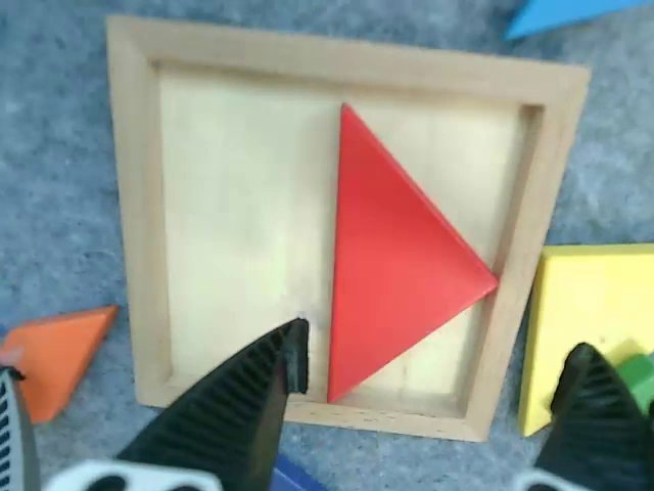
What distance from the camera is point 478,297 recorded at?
5.36 inches

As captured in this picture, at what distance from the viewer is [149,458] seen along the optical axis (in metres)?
0.076

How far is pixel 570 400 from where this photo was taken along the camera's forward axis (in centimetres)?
9.0

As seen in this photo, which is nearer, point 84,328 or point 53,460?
point 84,328

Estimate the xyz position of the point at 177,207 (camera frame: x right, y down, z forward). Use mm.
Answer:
(-48, -12, 139)

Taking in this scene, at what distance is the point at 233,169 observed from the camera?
0.134 m

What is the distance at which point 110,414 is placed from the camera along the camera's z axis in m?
0.169

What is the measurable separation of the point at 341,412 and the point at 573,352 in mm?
80

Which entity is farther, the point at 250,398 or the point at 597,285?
the point at 597,285

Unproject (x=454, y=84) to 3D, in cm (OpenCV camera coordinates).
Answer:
(2.9, -4.1, 11.6)

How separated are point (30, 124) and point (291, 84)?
0.254 ft

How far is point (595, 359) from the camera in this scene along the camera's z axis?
10.1cm

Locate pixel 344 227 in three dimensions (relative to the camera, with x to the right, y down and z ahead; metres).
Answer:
(0.002, -0.005, 0.131)

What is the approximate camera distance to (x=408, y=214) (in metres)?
0.129

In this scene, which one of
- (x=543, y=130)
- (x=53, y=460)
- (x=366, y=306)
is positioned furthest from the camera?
(x=53, y=460)

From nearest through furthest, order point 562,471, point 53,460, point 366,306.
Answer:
point 562,471 → point 366,306 → point 53,460

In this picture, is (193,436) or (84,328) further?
(84,328)

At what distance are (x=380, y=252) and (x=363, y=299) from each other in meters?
0.016

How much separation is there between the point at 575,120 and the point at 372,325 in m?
0.079

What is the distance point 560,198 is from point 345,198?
63mm

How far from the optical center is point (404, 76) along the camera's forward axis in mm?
117

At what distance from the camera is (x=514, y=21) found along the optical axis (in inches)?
4.43

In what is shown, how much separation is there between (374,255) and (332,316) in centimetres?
2.4
